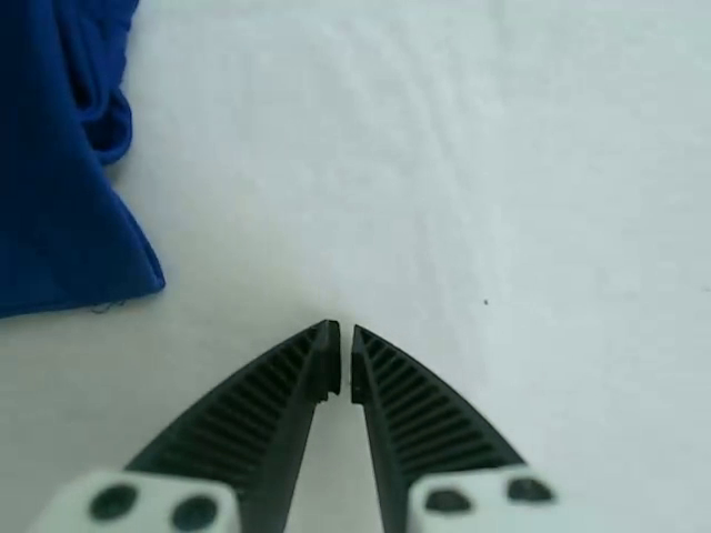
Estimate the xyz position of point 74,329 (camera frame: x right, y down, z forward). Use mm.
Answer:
(-72, 15, 125)

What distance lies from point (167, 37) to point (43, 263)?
6.1 cm

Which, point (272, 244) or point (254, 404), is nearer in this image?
point (254, 404)

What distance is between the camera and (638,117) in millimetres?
121

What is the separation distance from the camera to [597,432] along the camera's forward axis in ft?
0.42

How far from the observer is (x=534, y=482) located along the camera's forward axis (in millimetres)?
77

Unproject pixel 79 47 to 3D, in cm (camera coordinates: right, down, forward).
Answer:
(-6.6, -5.0, 11.4)

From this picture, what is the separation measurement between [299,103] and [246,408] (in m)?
0.07

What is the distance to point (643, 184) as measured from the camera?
0.12m

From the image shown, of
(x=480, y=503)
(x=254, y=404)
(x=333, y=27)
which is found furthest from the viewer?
(x=333, y=27)

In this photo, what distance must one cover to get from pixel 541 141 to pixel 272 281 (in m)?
0.07

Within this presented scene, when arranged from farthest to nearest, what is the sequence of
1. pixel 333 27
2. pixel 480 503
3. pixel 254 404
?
pixel 333 27 > pixel 254 404 > pixel 480 503

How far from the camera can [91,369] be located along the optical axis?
0.413ft

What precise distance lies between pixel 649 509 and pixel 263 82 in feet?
0.48

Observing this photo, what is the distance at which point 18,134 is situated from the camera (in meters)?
0.11

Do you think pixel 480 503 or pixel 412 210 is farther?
pixel 412 210

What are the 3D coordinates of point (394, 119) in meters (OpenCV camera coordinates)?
(0.007, -0.035, 0.120)

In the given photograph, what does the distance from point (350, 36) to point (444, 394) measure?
0.08 metres

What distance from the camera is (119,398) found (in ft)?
0.42

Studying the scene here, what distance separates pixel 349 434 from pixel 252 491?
0.05 m

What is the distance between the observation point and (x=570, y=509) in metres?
0.07

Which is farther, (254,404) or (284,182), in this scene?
(284,182)

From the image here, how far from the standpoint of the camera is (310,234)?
123mm
